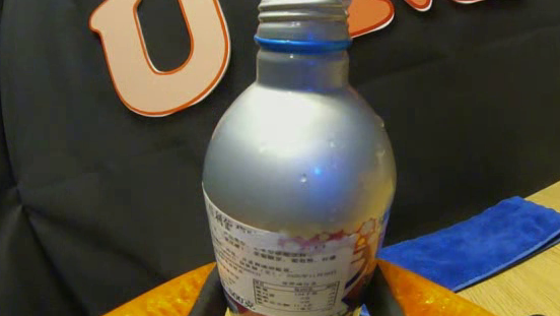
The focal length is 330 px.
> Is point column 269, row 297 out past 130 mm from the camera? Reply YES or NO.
NO
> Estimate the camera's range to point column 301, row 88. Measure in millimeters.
84
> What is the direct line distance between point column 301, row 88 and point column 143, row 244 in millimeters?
574
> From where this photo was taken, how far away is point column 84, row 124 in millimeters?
537
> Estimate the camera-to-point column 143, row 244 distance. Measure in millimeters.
552
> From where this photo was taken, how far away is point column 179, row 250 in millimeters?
544
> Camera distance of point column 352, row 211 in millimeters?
84
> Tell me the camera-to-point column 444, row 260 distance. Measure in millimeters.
317
